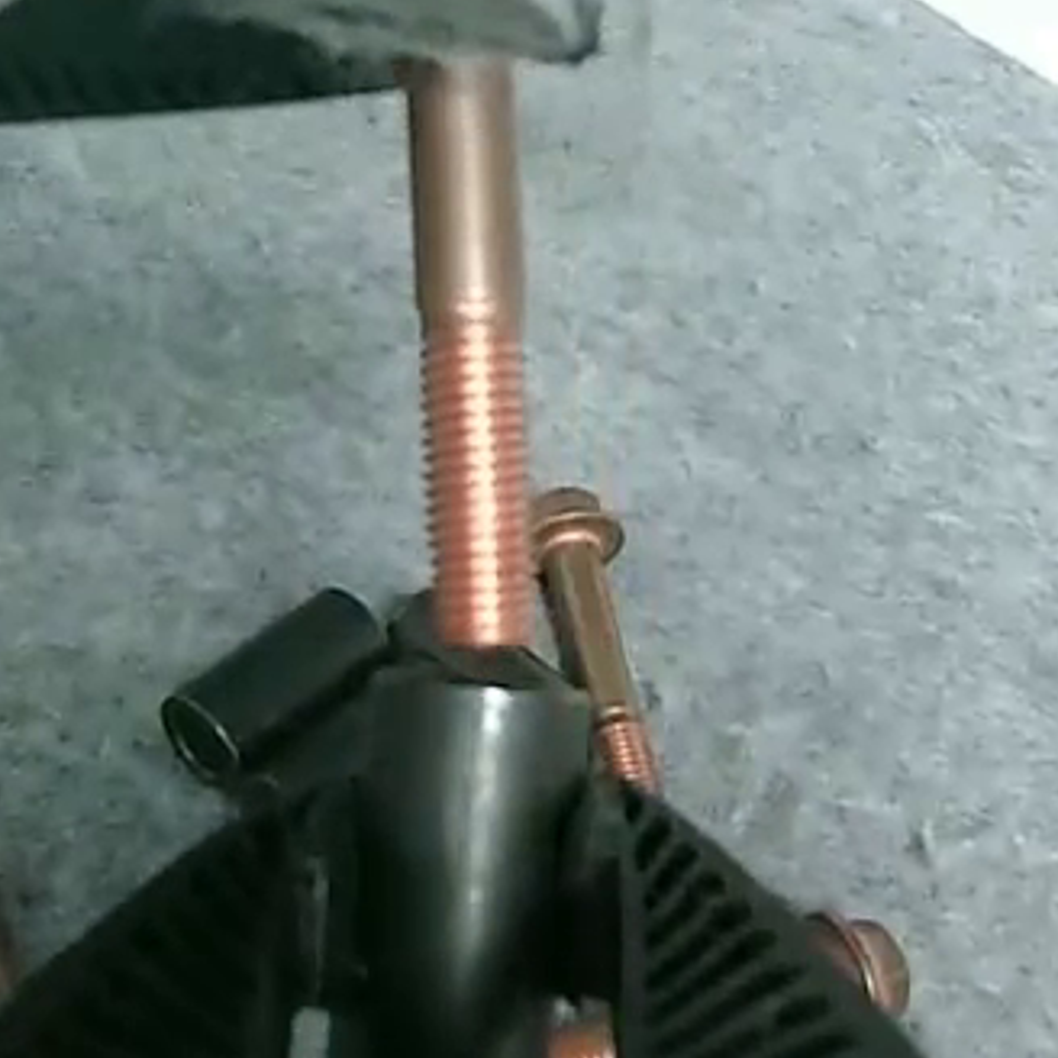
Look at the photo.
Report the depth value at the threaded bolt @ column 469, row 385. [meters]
0.121m or so.
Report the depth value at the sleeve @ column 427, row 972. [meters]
0.117m or so.
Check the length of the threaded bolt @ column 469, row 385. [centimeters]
Looks like 4.9cm.
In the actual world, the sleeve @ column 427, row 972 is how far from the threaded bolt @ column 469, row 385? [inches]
I get 1.9in.
